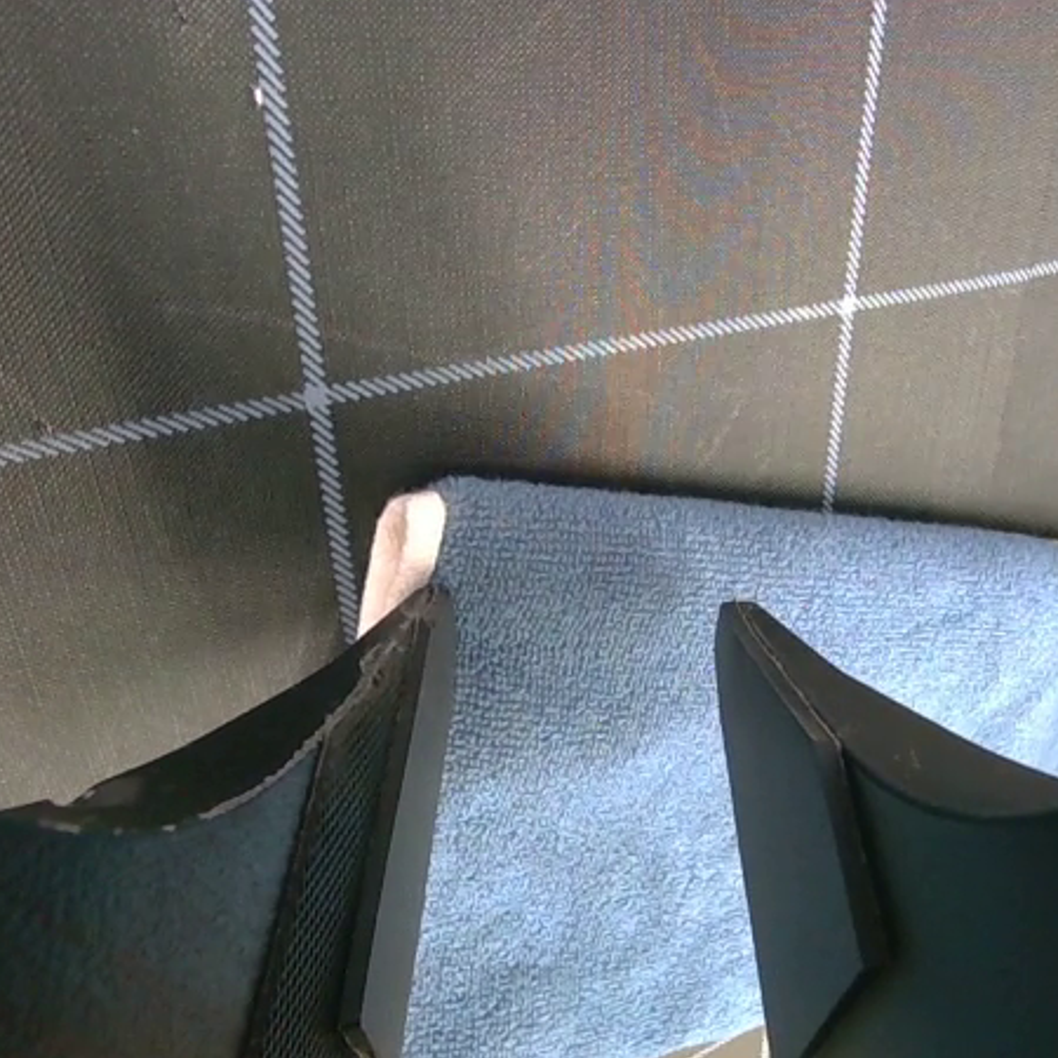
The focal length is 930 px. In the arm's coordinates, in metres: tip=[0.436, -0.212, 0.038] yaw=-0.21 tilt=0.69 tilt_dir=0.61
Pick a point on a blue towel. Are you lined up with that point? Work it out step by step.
Blue towel: at (584, 913)
Where the gripper would land if lowered straight down: (555, 589)
Gap right in the picture ~ 0.003 m
Gap up in the picture ~ -0.074 m
Picture right, in the arm's axes = (cos(yaw), sin(yaw)) = (cos(-0.21), sin(-0.21)) = (0.978, -0.208)
Picture up, in the arm's axes = (-sin(yaw), cos(yaw)) = (0.208, 0.978)
Move = gap right * picture right + gap up * picture up = 0.003 * (0.978, -0.208) + (-0.074) * (0.208, 0.978) = (-0.012, -0.073) m
New position = tip + move = (0.436, -0.212) + (-0.012, -0.073) = (0.424, -0.285) m
Length of the move = sqrt((-0.012)**2 + (-0.073)**2) = 0.074 m
Lined up (within 0.02 m)? 0.074 >= 0.02, so no
